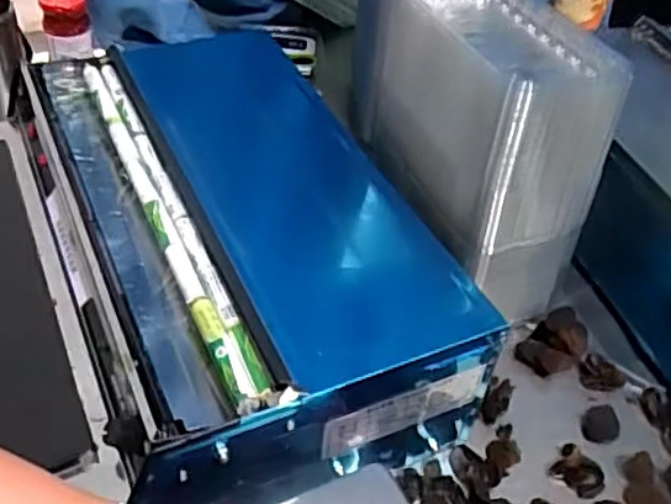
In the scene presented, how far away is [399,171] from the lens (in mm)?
756

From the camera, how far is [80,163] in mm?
669

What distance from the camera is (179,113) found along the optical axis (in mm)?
777

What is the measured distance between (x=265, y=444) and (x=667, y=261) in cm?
44.0

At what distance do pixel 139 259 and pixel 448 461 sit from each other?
12.35 inches

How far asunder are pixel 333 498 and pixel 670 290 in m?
0.446

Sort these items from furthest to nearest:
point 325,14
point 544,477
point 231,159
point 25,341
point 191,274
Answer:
1. point 325,14
2. point 25,341
3. point 231,159
4. point 544,477
5. point 191,274

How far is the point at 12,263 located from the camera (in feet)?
3.440

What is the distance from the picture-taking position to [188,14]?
120.3 cm

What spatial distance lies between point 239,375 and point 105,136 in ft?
1.030

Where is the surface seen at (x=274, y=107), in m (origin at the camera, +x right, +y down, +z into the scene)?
(-0.063, -0.150, 0.774)

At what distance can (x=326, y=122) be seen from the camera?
78.2 cm

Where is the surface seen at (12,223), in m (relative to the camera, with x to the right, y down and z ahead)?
(-0.434, -0.038, 1.012)

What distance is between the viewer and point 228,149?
0.799 metres

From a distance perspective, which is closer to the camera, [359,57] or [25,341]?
[25,341]

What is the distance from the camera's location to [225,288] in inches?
22.69

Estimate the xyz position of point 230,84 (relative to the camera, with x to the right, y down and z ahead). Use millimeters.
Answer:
(-108, -173, 769)

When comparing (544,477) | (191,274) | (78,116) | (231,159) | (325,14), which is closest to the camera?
(191,274)

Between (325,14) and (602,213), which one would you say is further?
(325,14)

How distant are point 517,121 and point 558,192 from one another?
0.094 metres

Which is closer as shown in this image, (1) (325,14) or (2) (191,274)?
(2) (191,274)

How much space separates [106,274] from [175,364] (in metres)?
0.094

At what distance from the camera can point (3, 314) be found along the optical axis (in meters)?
1.088
